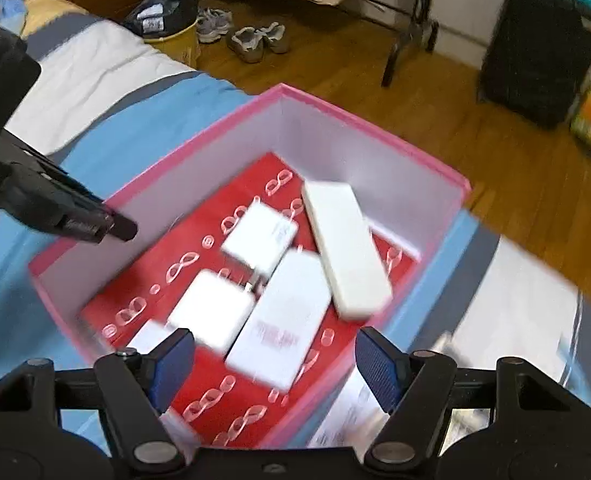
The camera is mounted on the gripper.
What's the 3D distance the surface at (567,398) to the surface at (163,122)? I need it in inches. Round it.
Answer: 21 in or so.
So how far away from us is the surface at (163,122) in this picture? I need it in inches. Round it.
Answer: I'd estimate 20 in.
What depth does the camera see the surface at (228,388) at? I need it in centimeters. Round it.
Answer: The surface at (228,388) sits about 30 cm away.
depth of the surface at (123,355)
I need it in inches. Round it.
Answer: It's about 4 in away.
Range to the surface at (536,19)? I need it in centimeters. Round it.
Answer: Roughly 98 cm from the viewpoint.
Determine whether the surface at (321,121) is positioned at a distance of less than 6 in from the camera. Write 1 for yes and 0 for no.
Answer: 0
